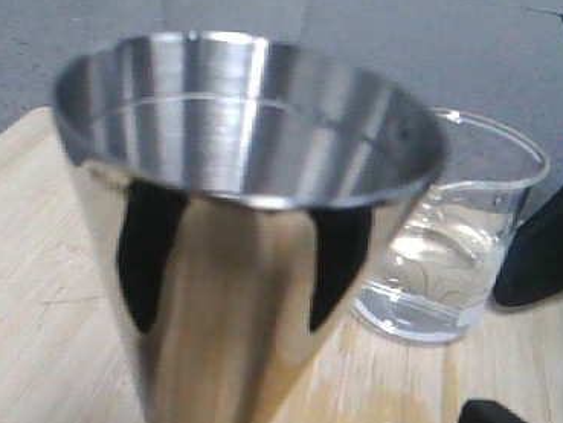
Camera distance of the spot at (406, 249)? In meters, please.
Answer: 0.232 m.
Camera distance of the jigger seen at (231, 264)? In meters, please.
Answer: 0.075 m.
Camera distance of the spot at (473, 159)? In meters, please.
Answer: 0.240 m.
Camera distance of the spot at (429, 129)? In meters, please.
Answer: 0.094 m.
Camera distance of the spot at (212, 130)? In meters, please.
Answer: 0.103 m.
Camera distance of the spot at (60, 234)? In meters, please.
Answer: 0.257 m.
